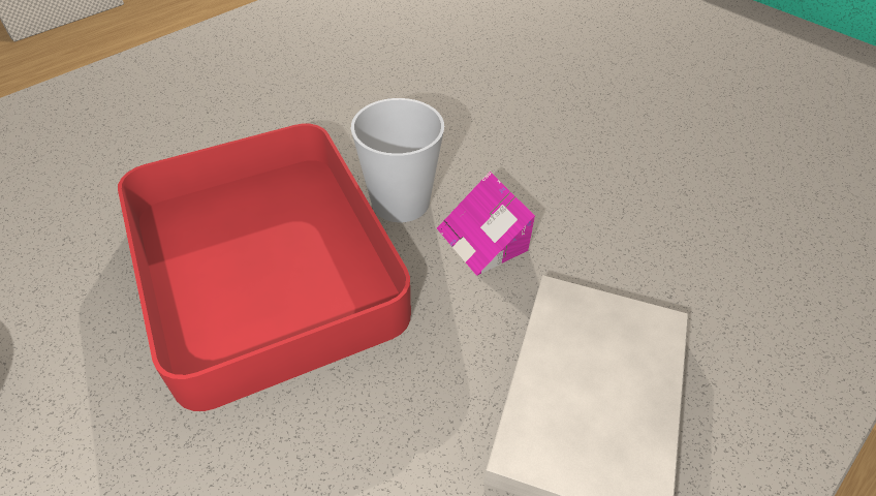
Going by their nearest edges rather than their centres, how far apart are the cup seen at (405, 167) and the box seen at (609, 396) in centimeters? 14.0
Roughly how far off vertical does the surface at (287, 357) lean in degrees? 0
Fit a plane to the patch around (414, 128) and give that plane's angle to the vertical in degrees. 8
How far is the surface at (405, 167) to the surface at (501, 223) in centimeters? 10.4
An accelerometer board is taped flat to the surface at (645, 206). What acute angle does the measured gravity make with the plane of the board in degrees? 90
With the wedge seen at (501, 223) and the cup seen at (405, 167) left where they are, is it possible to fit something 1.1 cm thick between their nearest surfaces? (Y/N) Y
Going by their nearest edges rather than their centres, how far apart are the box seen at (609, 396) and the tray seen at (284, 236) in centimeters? 9.9
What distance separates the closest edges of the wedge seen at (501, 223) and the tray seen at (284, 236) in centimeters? 6.3
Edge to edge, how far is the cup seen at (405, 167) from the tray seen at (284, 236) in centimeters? 1.0
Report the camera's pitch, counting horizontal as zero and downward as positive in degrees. 48
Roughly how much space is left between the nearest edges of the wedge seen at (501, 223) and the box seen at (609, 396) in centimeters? 4.5
